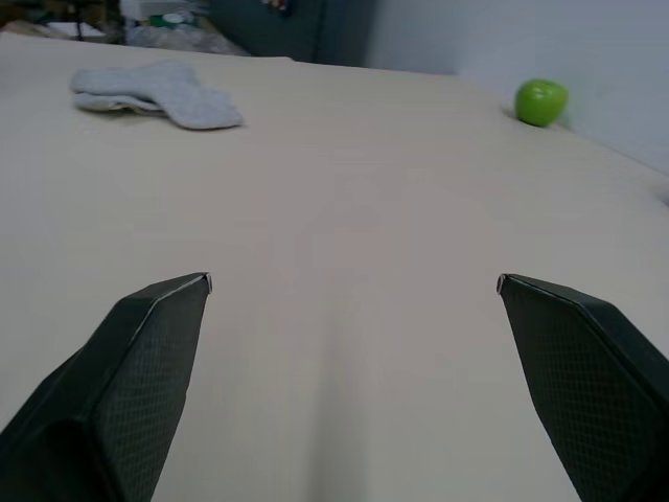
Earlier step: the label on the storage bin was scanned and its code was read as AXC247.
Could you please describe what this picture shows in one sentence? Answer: An open gripper is positioned over a pale tabletop, with a folded light grey cloth item at the far left and a green apple at the far right near a wall.
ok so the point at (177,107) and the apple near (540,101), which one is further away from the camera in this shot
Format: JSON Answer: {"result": "apple near (540,101)"}
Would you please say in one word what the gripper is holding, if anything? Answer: Nothing
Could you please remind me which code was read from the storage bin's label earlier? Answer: The code read from the storage bin's label was AXC247.
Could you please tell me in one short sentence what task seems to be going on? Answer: The gripper may be about to pick something up from the table, though the exact task isn't clear.
